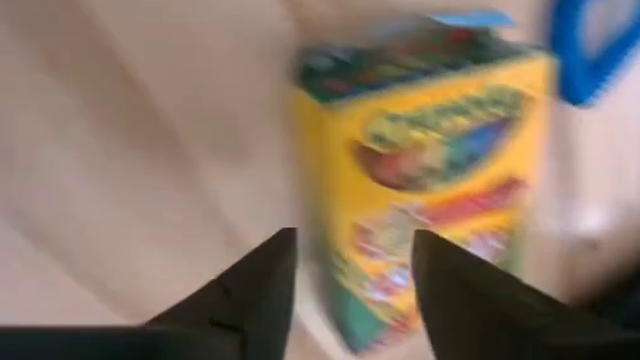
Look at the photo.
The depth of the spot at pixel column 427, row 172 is 10.6cm.
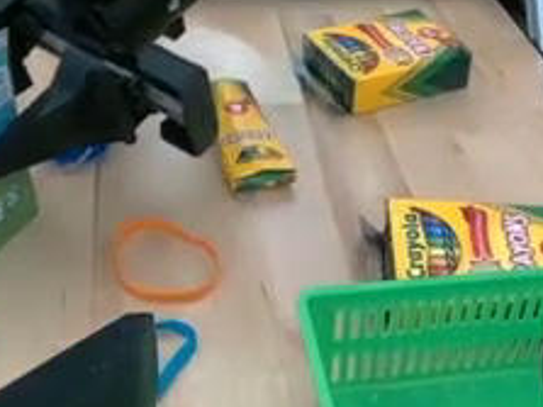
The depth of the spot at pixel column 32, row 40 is 40.6cm.
